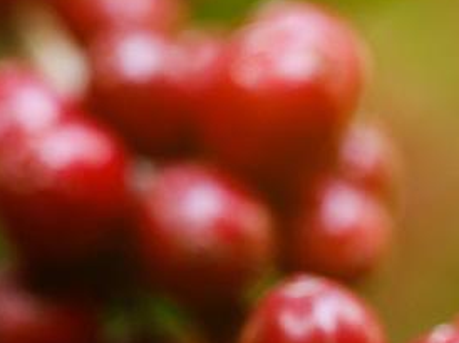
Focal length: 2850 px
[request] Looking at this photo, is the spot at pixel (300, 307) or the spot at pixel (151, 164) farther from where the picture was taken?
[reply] the spot at pixel (151, 164)
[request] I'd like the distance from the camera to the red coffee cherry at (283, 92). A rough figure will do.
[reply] ~257 millimetres
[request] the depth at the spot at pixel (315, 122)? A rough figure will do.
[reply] ~260 millimetres
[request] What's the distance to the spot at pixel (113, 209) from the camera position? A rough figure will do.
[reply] ~260 millimetres
